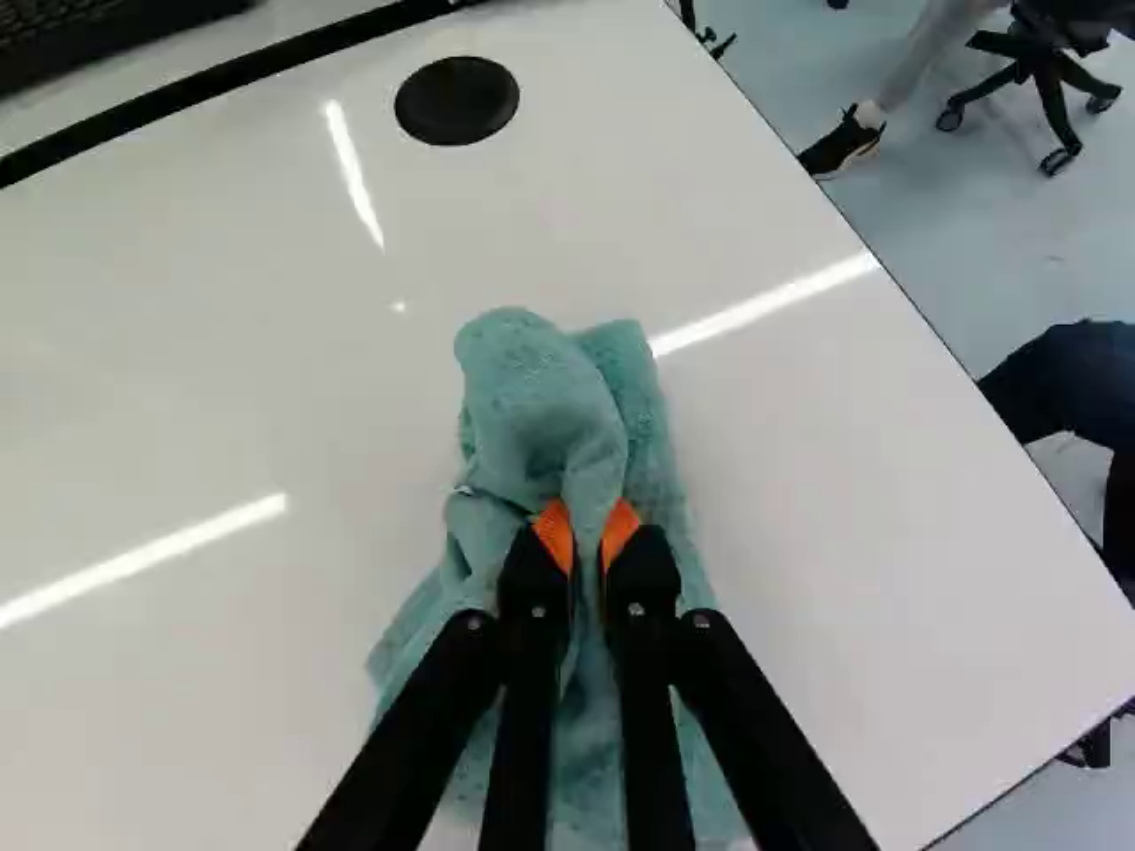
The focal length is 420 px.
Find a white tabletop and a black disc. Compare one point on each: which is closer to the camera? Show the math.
White tabletop: pixel (213, 382), depth: about 24.2 cm
Black disc: pixel (458, 101), depth: about 30.1 cm
Depths: 24.2 < 30.1
Closer: white tabletop
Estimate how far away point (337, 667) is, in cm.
19.6
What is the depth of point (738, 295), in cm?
25.5
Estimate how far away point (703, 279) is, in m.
0.26
